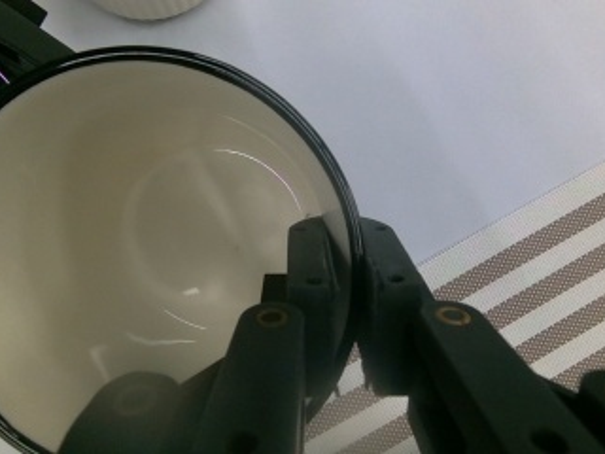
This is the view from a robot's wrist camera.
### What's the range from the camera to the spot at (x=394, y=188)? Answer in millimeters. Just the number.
214

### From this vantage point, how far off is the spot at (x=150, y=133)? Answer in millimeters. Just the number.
104

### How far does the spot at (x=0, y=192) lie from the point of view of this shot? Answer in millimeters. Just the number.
76

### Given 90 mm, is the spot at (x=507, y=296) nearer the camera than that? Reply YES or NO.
NO.

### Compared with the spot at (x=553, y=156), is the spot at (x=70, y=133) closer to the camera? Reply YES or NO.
YES.

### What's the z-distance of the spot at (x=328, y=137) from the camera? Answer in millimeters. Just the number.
215

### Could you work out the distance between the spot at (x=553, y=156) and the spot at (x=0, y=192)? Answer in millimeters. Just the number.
241

